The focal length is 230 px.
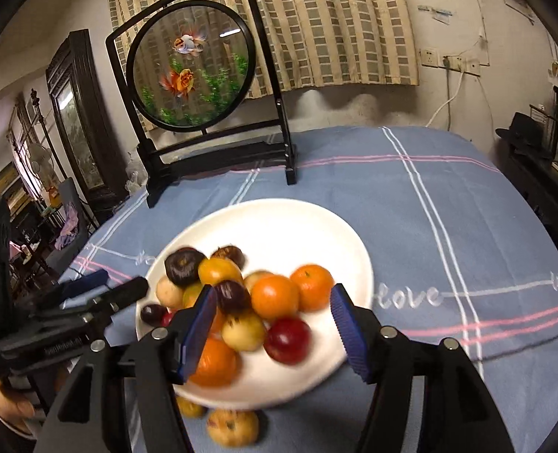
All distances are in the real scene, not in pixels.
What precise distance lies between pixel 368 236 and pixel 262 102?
37.42 inches

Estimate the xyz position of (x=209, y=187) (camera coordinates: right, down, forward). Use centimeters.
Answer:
(-14.8, -8.3, 46.0)

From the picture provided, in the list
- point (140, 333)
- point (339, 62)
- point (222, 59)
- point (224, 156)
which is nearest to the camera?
point (140, 333)

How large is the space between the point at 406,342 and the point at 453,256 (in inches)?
7.79

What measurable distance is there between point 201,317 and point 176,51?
48.0cm

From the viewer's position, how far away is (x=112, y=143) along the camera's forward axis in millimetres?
1199

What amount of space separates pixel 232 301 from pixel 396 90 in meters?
1.06

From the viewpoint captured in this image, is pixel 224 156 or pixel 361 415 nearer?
pixel 361 415

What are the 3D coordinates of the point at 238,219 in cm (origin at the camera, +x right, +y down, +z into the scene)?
(-5.6, -1.0, 31.2)

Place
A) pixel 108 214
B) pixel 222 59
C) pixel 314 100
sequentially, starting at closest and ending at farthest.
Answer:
pixel 222 59 < pixel 314 100 < pixel 108 214

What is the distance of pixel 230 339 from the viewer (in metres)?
0.16

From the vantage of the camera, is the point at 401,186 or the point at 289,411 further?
the point at 401,186

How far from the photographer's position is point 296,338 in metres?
0.15

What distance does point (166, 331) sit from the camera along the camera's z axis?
0.240ft

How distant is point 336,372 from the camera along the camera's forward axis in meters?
0.15

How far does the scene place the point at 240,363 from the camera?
0.569 ft

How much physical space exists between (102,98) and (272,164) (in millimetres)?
1517

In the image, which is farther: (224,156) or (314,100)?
(314,100)

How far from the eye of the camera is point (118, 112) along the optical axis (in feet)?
3.61

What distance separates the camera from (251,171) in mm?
481

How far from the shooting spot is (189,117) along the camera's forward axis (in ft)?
1.37

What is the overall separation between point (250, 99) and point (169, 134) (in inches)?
22.36

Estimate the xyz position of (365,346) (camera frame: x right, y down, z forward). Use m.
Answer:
(0.032, 0.043, 0.069)
